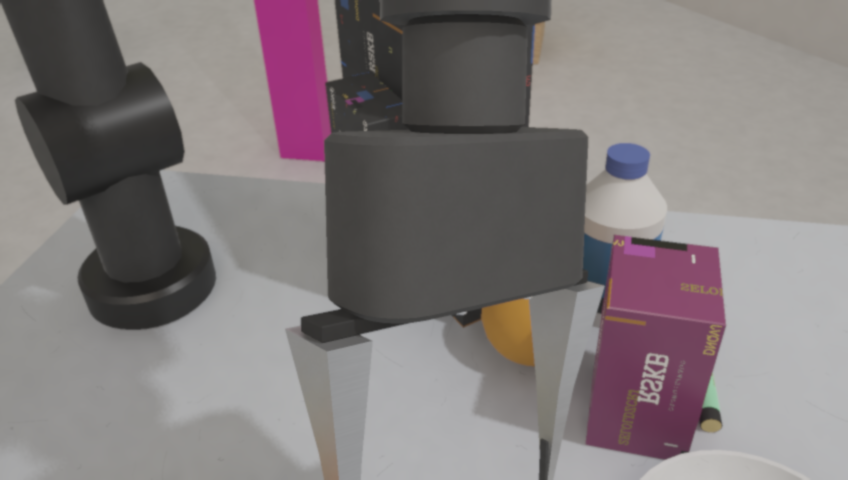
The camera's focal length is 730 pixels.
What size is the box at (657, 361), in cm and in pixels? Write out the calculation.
True size ≈ 14.1 cm
Edges: (643, 455), (675, 242)
Apparent size = sqrt((675 - 643)^2 + (455 - 242)^2) = 215 px
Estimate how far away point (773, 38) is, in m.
3.319
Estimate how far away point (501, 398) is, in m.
0.521
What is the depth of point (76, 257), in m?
0.673
